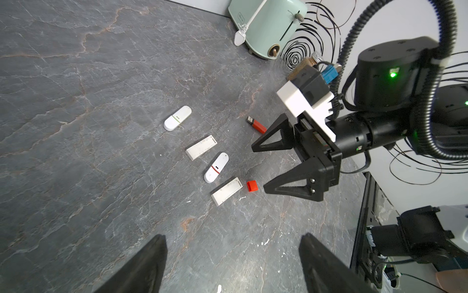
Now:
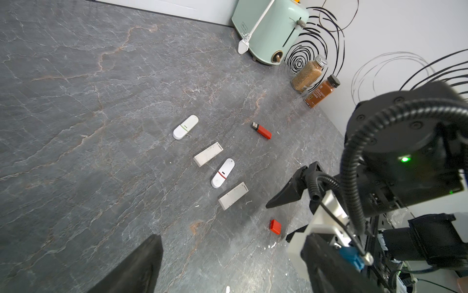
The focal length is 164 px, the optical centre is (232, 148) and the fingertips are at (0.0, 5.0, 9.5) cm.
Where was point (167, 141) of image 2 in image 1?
[158, 132]
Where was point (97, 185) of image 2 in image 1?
[78, 177]
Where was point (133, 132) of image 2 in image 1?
[120, 120]
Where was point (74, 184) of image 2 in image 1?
[50, 176]
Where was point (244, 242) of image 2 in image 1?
[237, 239]
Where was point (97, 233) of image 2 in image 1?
[76, 230]
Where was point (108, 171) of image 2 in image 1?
[91, 162]
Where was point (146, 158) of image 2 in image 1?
[133, 150]
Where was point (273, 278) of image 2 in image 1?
[265, 276]
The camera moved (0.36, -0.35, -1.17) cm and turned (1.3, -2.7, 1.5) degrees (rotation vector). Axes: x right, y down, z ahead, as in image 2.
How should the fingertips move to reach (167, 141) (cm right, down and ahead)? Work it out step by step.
Same point in image 1: (158, 132)
Lens distortion: small
Corrected for the turn = (158, 132) rotated by (-1.3, 2.7, -1.5) degrees = (167, 138)
Parallax in y = 138 - 141 = -3 px, too small to triangulate
Estimated depth ≈ 25.9 cm
Right of the camera = (x - centre x) × depth / focal length = (167 - 232) × 25.9 / 164 = -10.3 cm
Down from the camera = (y - centre y) × depth / focal length = (141 - 148) × 25.9 / 164 = -1.1 cm
From the fingertips = (right, down, depth) - fingertips = (-10.3, -1.1, 25.9) - (0.0, 5.0, 9.5) = (-10.3, -6.1, 16.4) cm
Between the fingers? no
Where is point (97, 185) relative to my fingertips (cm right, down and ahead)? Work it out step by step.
Same point in image 1: (78, 177)
Lens distortion: small
Corrected for the turn = (78, 177) rotated by (-1.3, 2.7, -1.5) degrees = (92, 183)
Parallax in x = 92 - 97 = -5 px, too small to triangulate
Estimated depth ≈ 19.0 cm
Right of the camera ≈ -15.6 cm
Down from the camera ≈ 4.1 cm
From the fingertips = (right, down, depth) - fingertips = (-15.6, 4.1, 19.0) - (0.0, 5.0, 9.5) = (-15.6, -0.9, 9.5) cm
Between the fingers? no
